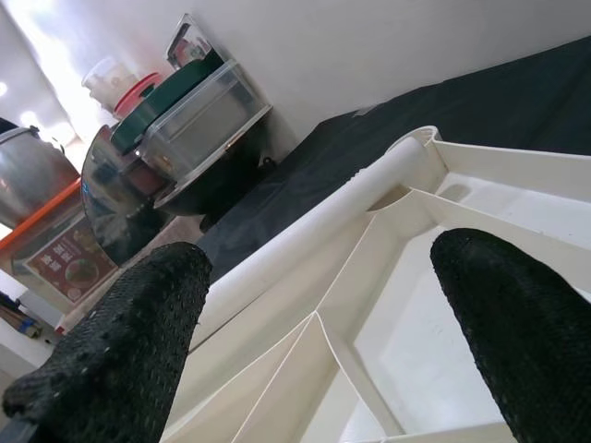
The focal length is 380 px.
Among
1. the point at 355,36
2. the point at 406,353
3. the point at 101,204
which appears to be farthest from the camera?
the point at 101,204

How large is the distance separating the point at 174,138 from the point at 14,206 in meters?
0.580

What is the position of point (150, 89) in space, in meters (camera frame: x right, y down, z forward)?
(-0.376, -0.337, 0.939)

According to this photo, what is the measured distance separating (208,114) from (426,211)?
71.5 cm

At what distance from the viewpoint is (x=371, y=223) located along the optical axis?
286mm

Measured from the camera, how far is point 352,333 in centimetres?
25.5

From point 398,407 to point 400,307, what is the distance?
0.215ft

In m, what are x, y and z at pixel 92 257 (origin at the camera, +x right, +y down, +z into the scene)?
(-0.616, 0.106, 1.103)

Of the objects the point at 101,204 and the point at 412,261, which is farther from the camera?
the point at 101,204

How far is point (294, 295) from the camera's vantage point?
32.1cm

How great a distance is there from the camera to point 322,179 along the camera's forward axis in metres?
0.549

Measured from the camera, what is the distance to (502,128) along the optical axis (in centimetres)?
34.3

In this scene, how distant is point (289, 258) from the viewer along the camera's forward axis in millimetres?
299

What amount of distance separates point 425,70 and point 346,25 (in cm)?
14.8

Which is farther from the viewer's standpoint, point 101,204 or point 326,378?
point 101,204

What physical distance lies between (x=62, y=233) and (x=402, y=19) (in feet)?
3.423

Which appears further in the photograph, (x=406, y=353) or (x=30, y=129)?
(x=30, y=129)

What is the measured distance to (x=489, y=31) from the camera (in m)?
0.450

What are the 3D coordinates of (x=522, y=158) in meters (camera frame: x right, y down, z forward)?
(0.147, -0.042, 0.243)

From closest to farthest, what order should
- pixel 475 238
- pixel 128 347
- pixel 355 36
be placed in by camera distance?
pixel 128 347, pixel 475 238, pixel 355 36

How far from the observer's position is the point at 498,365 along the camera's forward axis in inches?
2.97

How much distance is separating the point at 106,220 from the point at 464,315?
46.64 inches

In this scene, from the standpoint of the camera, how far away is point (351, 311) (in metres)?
0.259
